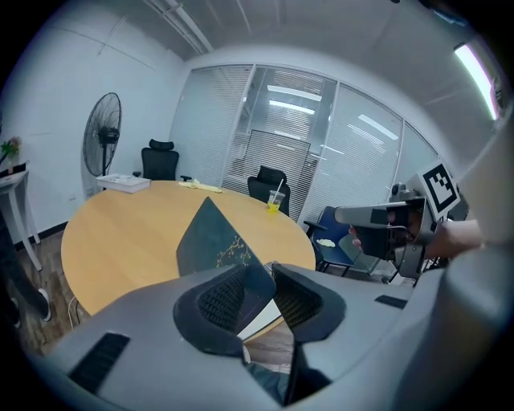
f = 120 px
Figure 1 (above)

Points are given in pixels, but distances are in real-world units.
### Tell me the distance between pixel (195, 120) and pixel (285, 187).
Around 5.0 ft

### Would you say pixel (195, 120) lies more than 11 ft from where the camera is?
No

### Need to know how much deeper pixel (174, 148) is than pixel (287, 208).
Around 0.8 ft

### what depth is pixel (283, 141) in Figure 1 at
Around 4.2 ft

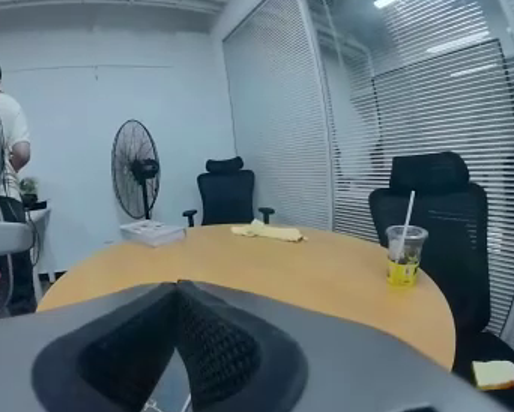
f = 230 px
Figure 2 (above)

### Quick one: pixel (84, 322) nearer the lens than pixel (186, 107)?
Yes

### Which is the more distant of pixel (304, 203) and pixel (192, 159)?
Pixel (192, 159)

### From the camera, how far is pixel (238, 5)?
Around 5.6 ft

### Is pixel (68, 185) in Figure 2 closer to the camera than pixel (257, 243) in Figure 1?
No

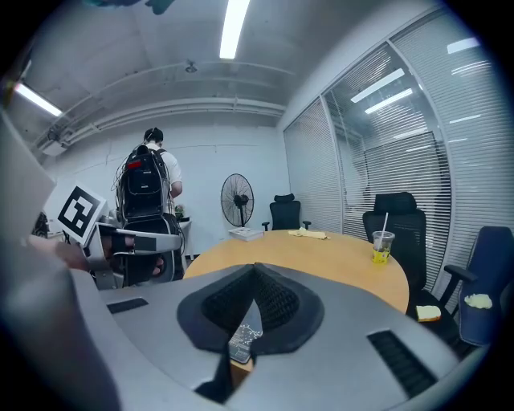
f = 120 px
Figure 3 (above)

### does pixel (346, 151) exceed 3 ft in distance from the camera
Yes

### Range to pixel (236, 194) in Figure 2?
Around 6.4 ft

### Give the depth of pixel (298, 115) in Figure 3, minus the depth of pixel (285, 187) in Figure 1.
1.3 ft

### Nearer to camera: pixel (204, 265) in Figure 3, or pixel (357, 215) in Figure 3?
Pixel (204, 265) in Figure 3

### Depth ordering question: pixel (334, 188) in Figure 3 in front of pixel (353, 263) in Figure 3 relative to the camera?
No

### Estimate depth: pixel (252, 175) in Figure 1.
Around 4.7 ft

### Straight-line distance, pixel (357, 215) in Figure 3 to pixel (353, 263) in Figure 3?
Around 3.1 ft

